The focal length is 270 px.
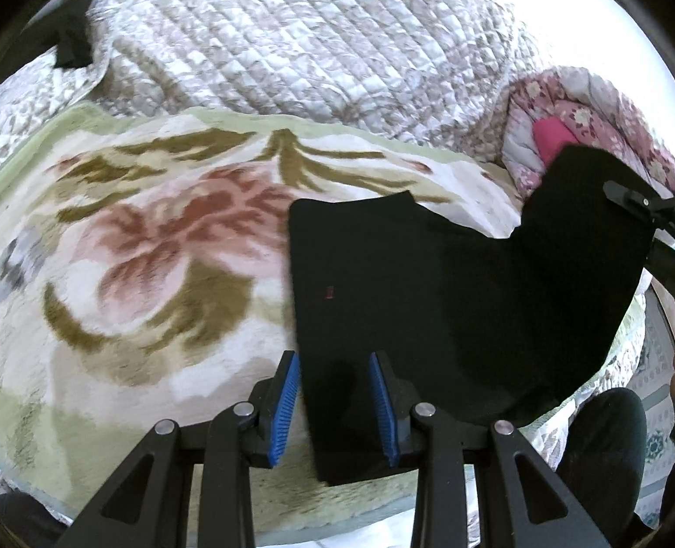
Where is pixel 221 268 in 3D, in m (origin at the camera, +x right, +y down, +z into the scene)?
(-0.076, -0.004, 0.165)

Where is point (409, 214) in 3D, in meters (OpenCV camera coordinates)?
(0.068, -0.057, 0.241)

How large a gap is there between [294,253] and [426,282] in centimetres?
9.1

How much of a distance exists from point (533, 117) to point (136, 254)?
2.324 feet

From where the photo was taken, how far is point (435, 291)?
6.77 inches

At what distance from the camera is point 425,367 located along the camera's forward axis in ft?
0.457

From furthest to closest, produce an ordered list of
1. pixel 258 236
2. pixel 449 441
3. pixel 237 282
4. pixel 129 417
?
pixel 258 236
pixel 237 282
pixel 129 417
pixel 449 441

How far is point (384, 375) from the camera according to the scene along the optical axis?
0.096 metres

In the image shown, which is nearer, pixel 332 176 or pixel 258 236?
pixel 258 236

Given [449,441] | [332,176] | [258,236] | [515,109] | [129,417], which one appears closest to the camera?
[449,441]

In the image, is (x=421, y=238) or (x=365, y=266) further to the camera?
(x=421, y=238)

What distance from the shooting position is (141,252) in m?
0.170

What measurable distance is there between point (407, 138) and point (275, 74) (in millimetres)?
275

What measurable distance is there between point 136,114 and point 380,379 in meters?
0.536

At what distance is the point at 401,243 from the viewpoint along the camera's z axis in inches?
7.77

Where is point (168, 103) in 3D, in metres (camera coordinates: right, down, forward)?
(-0.280, -0.293, 0.316)

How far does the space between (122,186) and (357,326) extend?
24.9 centimetres

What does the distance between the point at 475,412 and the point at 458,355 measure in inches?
1.46

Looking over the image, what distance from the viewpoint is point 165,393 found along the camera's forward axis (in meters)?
0.108

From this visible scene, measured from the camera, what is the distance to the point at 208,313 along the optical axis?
145 millimetres

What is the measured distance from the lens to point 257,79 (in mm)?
336

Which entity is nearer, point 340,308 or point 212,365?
point 212,365

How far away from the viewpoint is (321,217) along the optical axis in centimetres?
20.2
